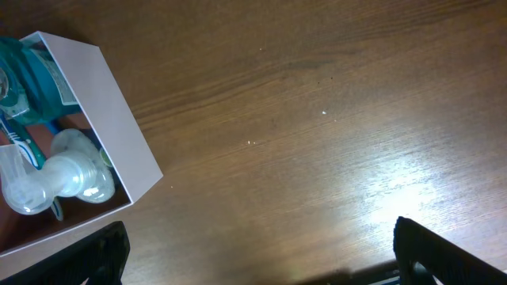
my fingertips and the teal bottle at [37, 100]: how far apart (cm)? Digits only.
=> 24.3
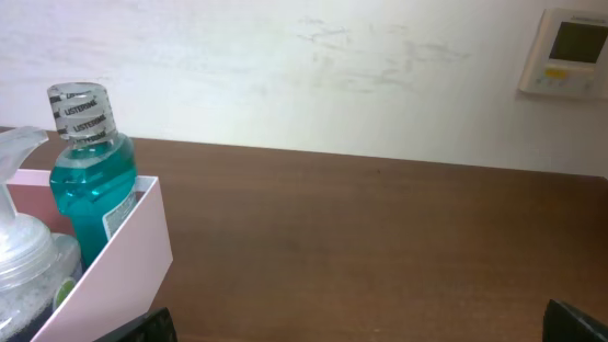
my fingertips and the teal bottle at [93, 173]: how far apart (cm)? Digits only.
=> 22.1
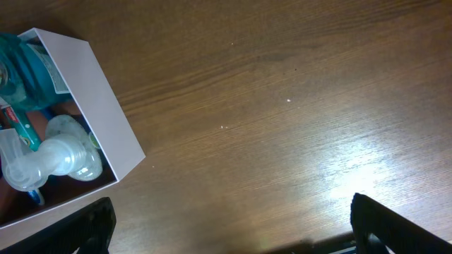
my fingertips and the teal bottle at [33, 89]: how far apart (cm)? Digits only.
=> 24.3
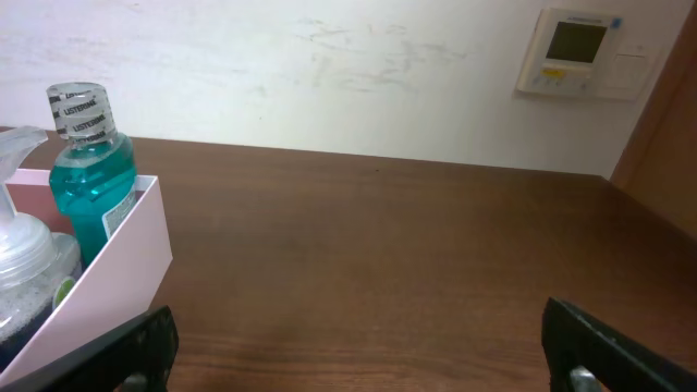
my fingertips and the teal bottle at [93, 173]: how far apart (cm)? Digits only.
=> 22.1
